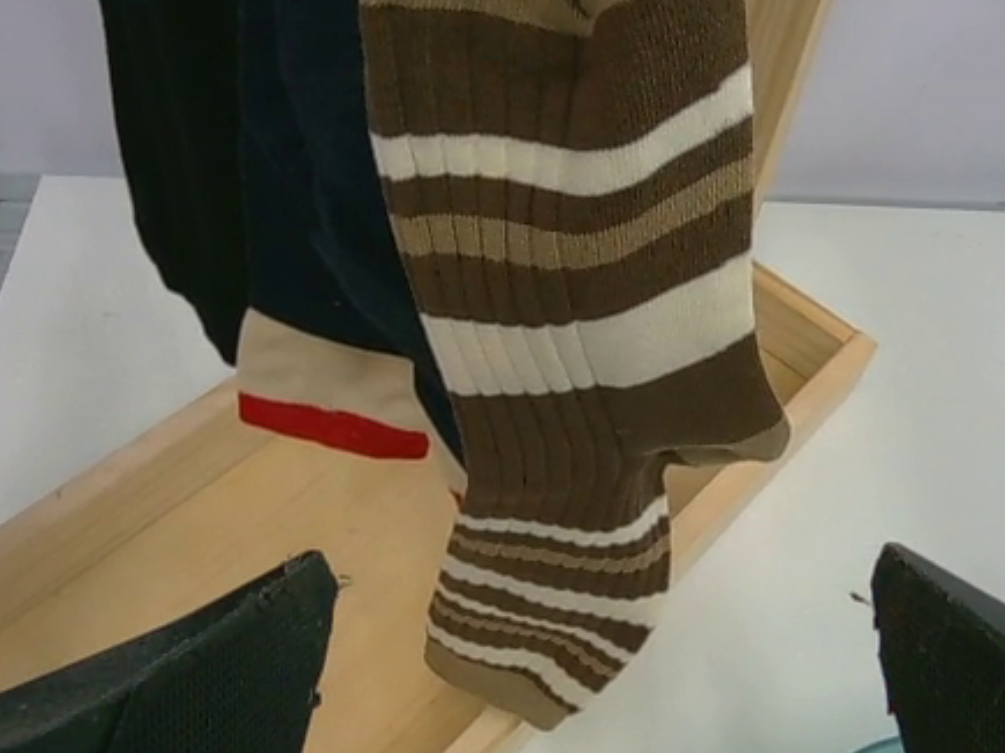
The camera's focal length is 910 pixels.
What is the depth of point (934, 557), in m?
0.536
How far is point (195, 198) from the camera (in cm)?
30.7
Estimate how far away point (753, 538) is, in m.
0.527
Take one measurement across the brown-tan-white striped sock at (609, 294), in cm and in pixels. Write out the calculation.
True span ≈ 7.1 cm
Opposite edges: (422, 314), (751, 280)
Apparent span = √((751 − 422)² + (314 − 280)²) = 331 px
